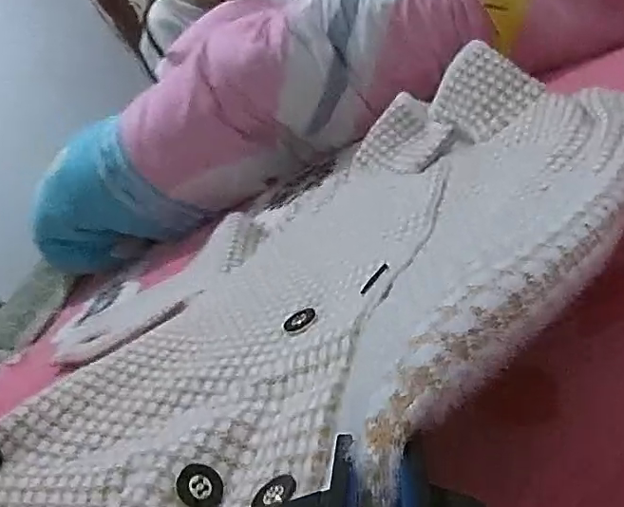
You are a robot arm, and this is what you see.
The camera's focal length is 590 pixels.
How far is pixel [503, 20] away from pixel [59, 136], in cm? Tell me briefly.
approx 259.7 cm
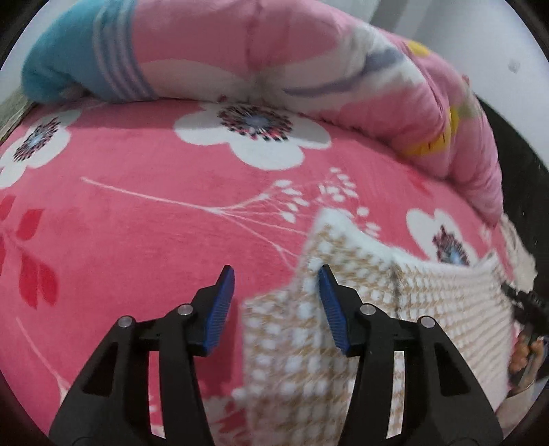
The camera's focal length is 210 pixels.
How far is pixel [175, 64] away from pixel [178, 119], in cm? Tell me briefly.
approx 8.9 cm
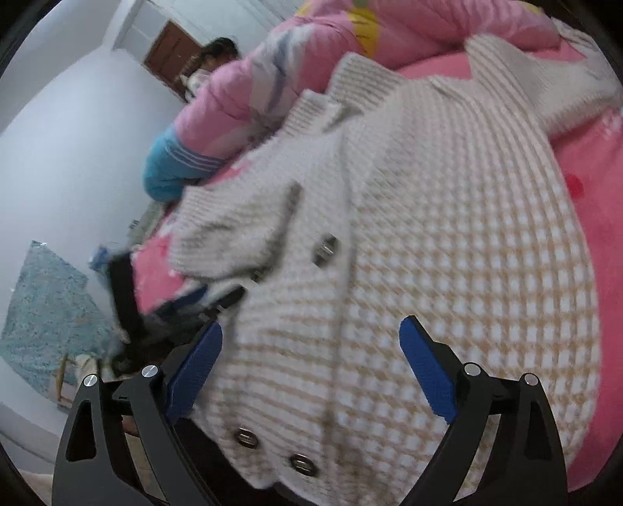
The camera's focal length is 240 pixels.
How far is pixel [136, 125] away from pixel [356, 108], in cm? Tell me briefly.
approx 276.4 cm
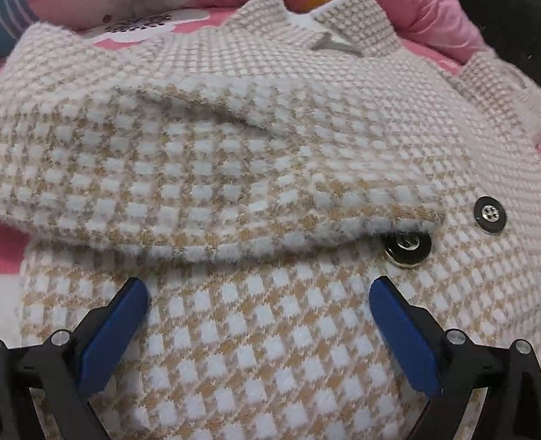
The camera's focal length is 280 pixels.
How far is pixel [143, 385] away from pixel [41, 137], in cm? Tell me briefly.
approx 11.2 cm
